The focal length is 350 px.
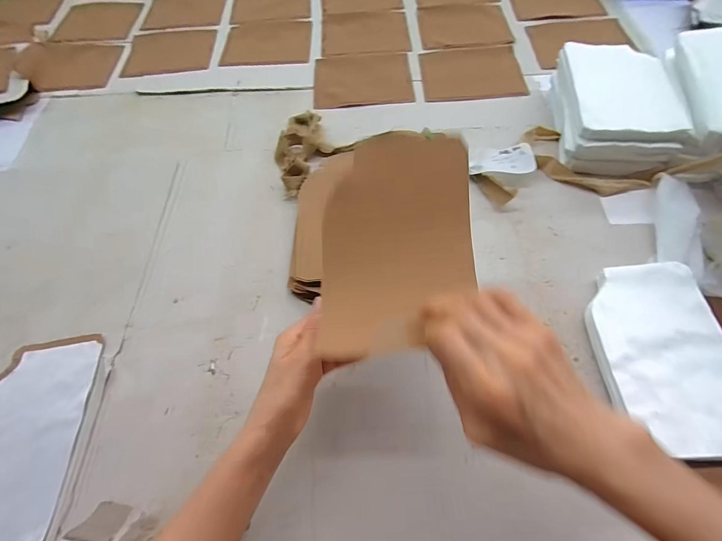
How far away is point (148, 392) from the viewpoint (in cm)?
38.5

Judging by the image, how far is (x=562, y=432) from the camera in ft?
0.643

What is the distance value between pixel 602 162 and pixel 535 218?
133mm

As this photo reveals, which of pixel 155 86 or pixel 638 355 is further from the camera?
pixel 155 86

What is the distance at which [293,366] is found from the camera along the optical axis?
0.933 feet

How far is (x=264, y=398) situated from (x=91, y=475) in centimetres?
22.7

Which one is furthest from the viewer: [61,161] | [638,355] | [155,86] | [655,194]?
[155,86]

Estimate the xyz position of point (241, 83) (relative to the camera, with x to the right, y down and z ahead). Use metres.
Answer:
(-0.233, -0.364, 0.677)

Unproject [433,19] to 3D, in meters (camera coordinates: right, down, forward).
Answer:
(0.160, -0.559, 0.772)

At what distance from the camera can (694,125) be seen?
1.515 ft

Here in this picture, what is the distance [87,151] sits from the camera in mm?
609

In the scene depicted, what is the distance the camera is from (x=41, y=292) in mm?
460

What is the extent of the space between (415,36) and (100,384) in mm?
825

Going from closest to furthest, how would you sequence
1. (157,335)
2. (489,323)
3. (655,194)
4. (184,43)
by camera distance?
(489,323) < (157,335) < (655,194) < (184,43)

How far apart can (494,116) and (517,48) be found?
24.8cm

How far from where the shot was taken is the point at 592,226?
476 mm

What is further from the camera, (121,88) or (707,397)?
(121,88)

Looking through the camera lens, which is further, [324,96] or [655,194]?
[324,96]

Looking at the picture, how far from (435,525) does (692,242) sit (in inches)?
18.18

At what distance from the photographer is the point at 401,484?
32.1 centimetres

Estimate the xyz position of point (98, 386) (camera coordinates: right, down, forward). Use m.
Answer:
(-0.293, 0.130, 0.387)

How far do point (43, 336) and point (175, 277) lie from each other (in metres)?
0.164

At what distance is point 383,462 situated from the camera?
12.93 inches
